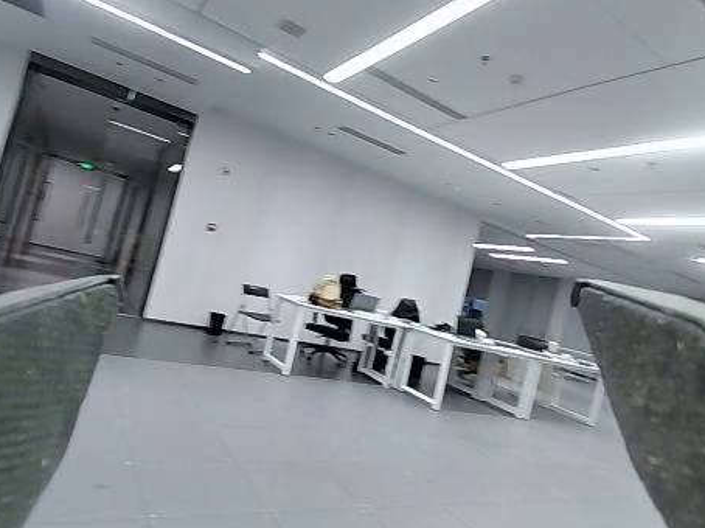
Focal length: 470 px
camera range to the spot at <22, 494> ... 8.0 centimeters.
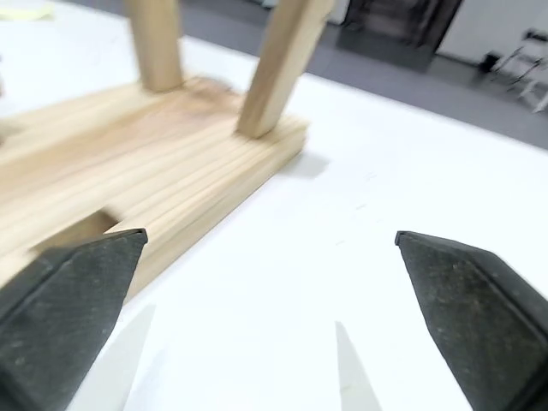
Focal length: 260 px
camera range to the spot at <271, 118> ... 18.5 centimeters.
